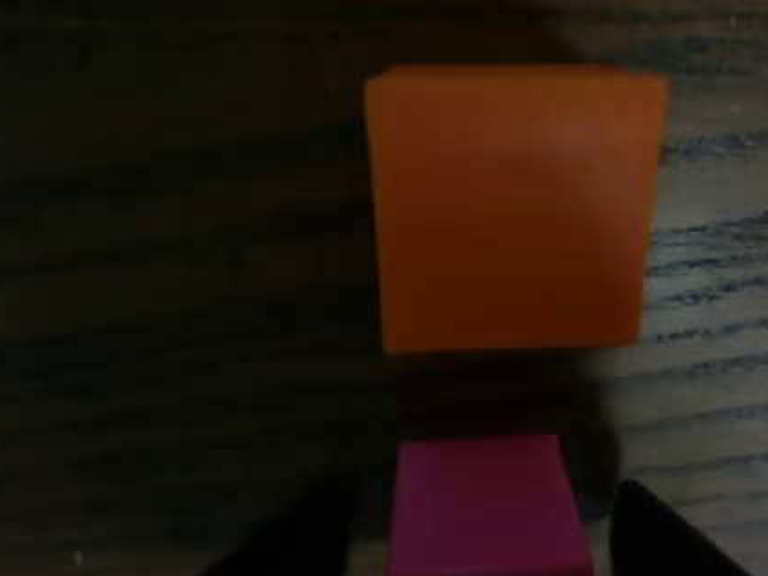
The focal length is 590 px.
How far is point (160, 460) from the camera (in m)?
0.093
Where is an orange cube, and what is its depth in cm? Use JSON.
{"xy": [511, 209], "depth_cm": 5.3}
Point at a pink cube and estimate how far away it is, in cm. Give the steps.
Position in the image: (488, 551)
Edge pixels: (390, 528), (584, 528)
Size in pixels = 584 - 390 = 194 px
Physical size ~ 2.6 cm
Depth = focal length * physical size / size in pixels = 590 * 2.6 / 194 = 7.9 cm
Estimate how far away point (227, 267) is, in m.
0.080
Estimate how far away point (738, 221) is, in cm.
8.1
